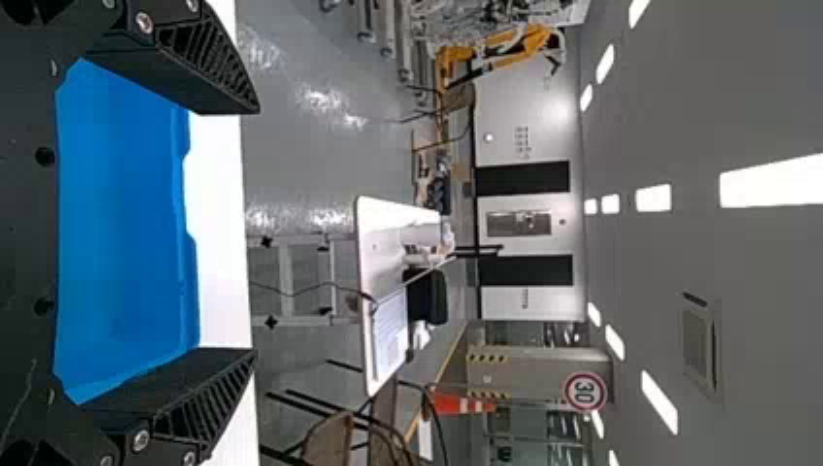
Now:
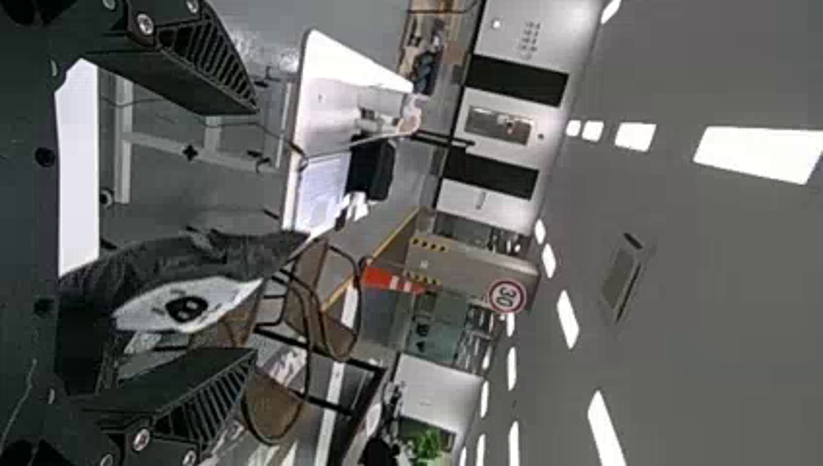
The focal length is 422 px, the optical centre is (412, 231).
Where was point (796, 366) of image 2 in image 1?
out of view
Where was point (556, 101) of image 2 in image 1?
[565, 187]
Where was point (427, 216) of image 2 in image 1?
[477, 328]
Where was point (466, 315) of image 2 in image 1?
[547, 425]
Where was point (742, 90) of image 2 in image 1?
[737, 134]
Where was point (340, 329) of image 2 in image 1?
[427, 464]
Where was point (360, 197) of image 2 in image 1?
[420, 325]
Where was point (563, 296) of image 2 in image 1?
[645, 376]
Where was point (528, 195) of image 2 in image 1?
[570, 280]
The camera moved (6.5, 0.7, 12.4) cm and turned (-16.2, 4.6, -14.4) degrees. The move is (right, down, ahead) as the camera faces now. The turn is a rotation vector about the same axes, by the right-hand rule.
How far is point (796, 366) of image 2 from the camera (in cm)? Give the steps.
Match in image 1: out of view, so can't triangulate
Depth by eye ≈ 191.1 cm
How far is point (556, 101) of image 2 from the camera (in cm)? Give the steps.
Match in image 1: (565, 187)
Lens distortion: small
Without the rotation = (565, 187) rotated by (16.2, -4.6, 14.4) degrees = (557, 102)
Disparity in x = 557 - 556 = 1 px, too small to triangulate
Depth by eye ≈ 871.1 cm
